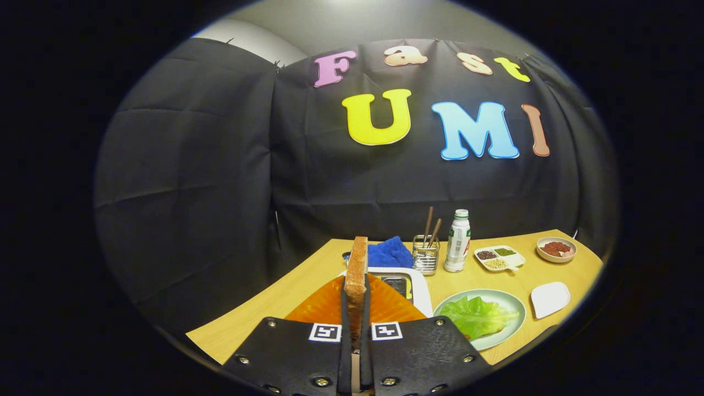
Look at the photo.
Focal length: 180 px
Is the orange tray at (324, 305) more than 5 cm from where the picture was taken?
Yep
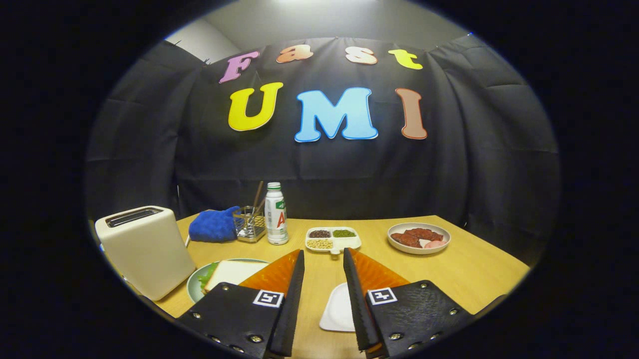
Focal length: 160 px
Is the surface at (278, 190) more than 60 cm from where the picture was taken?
Nope
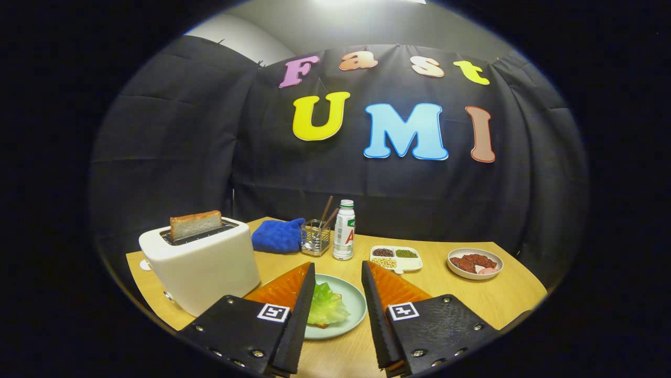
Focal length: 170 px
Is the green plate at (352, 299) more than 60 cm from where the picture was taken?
Nope
